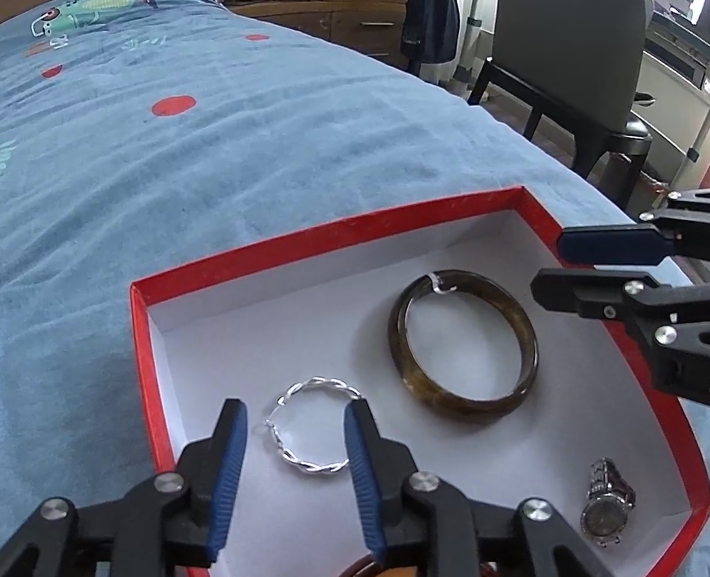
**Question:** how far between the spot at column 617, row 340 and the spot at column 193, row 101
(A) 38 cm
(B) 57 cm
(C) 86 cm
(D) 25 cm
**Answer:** (A) 38 cm

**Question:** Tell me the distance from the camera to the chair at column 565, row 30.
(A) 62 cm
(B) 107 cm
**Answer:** (A) 62 cm

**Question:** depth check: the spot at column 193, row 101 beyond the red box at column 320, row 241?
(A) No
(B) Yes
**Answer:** (B) Yes

